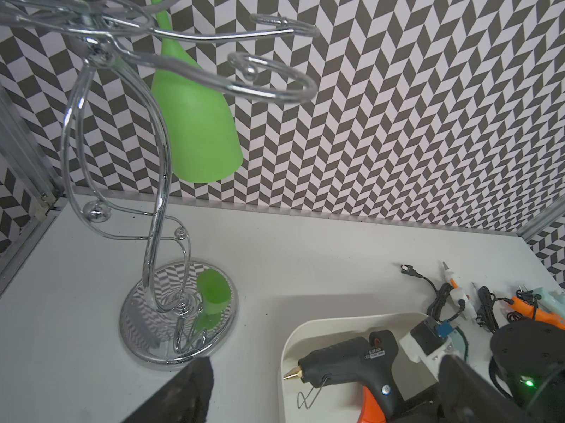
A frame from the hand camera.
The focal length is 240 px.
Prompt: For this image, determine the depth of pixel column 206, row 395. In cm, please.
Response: Around 9.0 cm

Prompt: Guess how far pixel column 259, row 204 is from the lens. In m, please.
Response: Around 0.547 m

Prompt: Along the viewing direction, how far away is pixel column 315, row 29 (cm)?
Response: Around 32.9 cm

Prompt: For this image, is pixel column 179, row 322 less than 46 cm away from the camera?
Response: Yes

